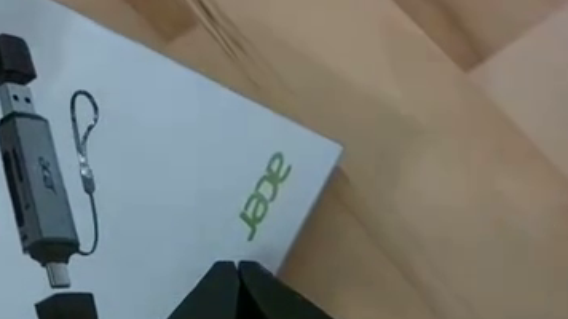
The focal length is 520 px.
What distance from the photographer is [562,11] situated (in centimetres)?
13.6

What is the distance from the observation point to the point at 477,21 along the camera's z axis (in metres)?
0.137

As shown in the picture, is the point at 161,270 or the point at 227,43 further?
the point at 227,43

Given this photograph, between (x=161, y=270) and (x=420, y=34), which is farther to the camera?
(x=420, y=34)

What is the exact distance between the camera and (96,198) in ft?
0.391

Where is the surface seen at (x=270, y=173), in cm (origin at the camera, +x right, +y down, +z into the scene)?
(-0.3, 0.3, 11.9)

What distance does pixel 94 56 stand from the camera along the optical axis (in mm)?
127

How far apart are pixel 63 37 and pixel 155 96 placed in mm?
31

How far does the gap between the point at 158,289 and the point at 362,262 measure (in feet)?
0.153

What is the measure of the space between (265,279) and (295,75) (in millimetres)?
60

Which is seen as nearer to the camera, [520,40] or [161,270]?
[161,270]

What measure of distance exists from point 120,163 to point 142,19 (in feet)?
0.147

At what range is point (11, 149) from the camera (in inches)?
4.81

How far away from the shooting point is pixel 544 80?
13.1 centimetres

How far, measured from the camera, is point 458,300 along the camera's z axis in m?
0.116

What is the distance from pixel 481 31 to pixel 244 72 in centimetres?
5.8

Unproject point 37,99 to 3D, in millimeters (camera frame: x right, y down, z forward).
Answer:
(-63, -16, 126)

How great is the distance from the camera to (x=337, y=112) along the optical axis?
0.429ft

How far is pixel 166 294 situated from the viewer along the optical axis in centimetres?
11.3

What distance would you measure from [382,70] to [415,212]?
0.036 metres

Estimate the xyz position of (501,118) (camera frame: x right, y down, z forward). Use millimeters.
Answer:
(49, -9, 129)
